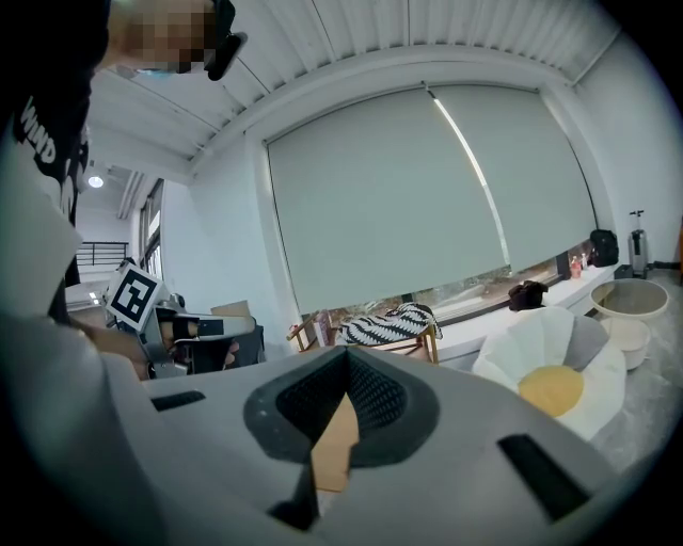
Query: need distance the surface at (418, 126) to the surface at (374, 242)
Use a full sentence.
Result: The real-world distance between the surface at (418, 126) and the surface at (374, 242) is approximately 1084 mm.
Query: please estimate depth for the surface at (365, 260)
Use a full sentence.
Result: The distance from the camera to the surface at (365, 260) is 1195 mm.
Query: Could you estimate how far the surface at (324, 161) is from the camera? Use a full sentence.
Result: The surface at (324, 161) has a depth from the camera of 1230 mm.
Query: Does the surface at (243, 242) fall at a range of less than 2600 mm from the camera? Reply YES or NO.
Result: YES
